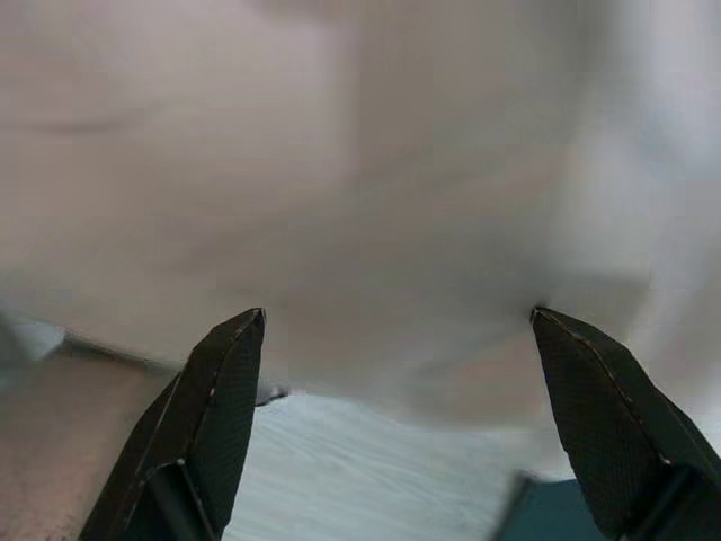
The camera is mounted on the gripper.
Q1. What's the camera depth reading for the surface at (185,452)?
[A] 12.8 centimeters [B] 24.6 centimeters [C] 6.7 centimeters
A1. [C]

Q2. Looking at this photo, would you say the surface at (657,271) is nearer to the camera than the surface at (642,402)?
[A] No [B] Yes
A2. [A]

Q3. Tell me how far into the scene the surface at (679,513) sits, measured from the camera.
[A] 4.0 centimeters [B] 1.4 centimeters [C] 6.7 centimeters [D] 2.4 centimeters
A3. [C]

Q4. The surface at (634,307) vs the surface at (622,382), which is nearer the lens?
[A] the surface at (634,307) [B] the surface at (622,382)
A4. [B]

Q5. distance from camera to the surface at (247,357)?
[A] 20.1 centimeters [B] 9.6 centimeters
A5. [B]

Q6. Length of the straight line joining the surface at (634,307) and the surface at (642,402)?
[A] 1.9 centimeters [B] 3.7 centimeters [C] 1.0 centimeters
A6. [B]

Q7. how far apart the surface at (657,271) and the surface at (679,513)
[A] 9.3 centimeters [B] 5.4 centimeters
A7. [B]

